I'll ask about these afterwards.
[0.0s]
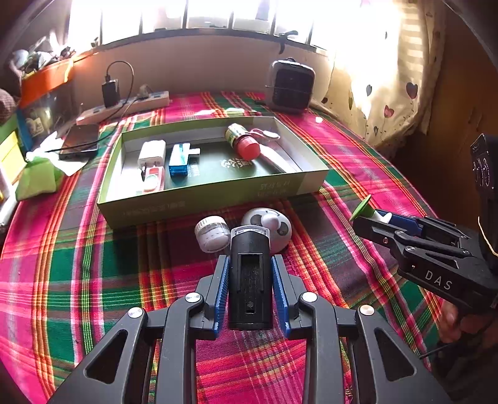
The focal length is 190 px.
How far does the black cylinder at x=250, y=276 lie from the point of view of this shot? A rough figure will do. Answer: 0.10 m
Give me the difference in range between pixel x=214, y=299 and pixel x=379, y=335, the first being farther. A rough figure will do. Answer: 0.03 m
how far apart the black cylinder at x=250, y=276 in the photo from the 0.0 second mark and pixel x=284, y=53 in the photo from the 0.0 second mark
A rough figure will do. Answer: 0.68 m
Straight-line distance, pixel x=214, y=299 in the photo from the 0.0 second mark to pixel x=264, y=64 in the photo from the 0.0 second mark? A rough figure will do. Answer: 0.66 m
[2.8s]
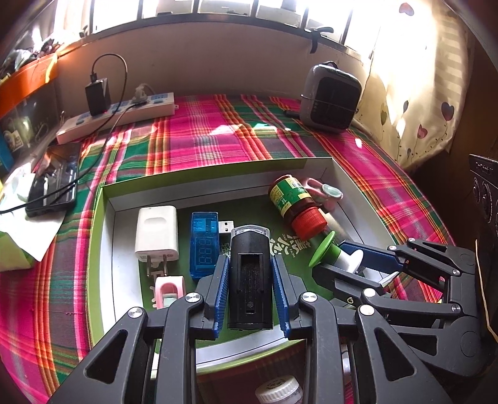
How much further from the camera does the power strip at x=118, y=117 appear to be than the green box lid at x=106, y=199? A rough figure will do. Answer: 0.12 m
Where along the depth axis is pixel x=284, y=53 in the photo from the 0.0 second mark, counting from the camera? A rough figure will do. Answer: 0.47 m
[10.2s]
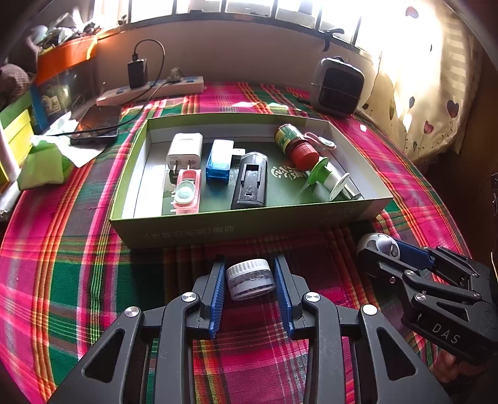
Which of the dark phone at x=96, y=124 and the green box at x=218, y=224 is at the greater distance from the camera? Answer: the dark phone
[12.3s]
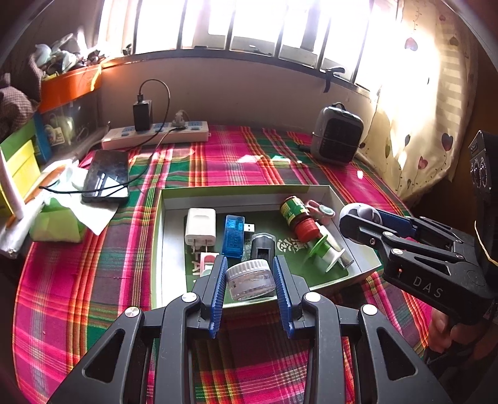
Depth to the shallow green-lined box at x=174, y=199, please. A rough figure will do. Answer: 0.23 m
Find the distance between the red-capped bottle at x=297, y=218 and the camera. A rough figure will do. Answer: 0.22 m
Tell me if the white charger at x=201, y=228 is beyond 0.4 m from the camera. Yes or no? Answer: no
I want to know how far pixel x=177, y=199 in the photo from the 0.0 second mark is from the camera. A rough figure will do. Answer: 0.16 m
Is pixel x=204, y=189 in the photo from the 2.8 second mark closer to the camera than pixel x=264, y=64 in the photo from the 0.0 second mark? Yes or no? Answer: yes
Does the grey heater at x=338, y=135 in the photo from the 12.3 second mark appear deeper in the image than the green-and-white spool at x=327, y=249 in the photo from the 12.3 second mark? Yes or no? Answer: yes
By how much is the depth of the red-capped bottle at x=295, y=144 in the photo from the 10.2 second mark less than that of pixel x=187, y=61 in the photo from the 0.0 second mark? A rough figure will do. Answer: 0.23 m
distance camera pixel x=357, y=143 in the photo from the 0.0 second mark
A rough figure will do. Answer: 0.38 m
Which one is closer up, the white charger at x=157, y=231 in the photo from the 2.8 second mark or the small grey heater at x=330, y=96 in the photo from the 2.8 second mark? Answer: the white charger
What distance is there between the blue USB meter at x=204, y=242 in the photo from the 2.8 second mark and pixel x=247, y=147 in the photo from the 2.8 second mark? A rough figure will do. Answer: 0.16 m
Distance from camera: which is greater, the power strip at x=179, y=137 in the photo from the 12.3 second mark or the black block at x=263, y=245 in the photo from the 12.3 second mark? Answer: the power strip
